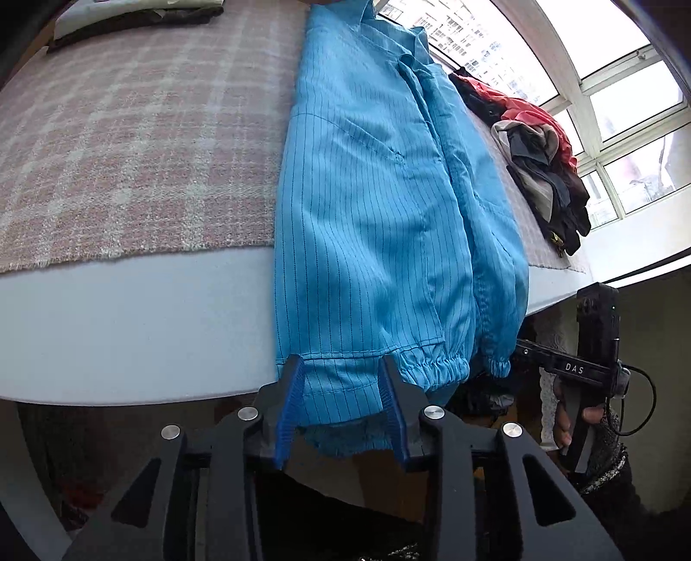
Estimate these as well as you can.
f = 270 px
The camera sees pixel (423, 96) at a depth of 10.6 in.
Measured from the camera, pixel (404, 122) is 8.6 in away.
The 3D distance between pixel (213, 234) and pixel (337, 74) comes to 8.4 in.
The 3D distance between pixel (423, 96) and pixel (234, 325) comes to 13.9 in.
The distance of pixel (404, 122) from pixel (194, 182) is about 7.9 in.
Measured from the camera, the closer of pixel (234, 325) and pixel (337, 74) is pixel (234, 325).
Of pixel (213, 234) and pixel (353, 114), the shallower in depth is pixel (213, 234).
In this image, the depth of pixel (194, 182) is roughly 5.3 in.
